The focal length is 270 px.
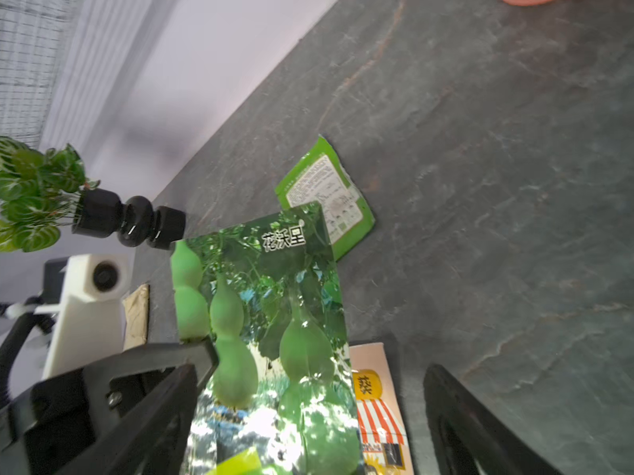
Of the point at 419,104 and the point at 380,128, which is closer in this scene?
the point at 419,104

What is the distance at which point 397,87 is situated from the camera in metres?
0.292

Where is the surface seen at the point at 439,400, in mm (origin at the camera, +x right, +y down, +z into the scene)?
(37, 46, 83)

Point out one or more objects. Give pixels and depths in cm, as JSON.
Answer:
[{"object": "green-edged packet", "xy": [330, 197], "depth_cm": 31.8}]

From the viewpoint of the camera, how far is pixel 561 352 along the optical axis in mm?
174

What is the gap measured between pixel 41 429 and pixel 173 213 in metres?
0.519

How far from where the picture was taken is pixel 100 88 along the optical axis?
495mm

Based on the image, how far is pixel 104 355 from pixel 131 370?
1.68 inches

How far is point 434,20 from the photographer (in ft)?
0.914

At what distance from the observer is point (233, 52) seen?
0.450 meters

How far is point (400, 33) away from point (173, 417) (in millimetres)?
378

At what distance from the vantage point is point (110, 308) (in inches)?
6.75

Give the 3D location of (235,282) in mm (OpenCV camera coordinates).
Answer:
(-44, 22, 143)

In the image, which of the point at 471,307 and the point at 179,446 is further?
the point at 471,307

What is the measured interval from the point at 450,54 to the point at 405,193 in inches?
5.23

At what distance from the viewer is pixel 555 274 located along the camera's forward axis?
0.182 m

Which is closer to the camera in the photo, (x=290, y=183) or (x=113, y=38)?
(x=290, y=183)

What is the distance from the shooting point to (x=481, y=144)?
0.226m
